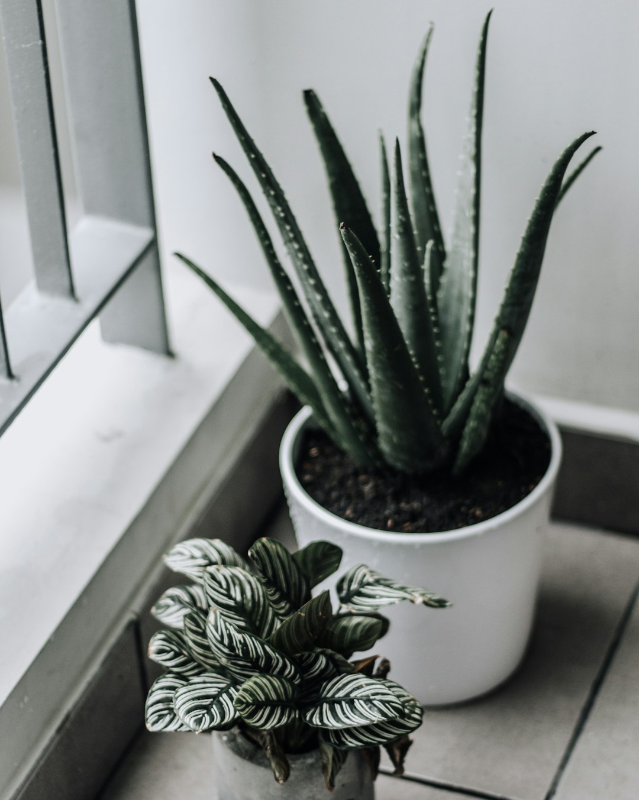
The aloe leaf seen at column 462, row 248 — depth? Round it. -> about 104 centimeters
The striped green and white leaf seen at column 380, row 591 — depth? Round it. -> about 97 centimeters
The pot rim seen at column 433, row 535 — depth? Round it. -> about 104 centimeters
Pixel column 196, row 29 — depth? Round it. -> about 117 centimeters
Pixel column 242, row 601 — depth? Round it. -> about 95 centimeters
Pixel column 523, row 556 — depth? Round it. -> about 109 centimeters
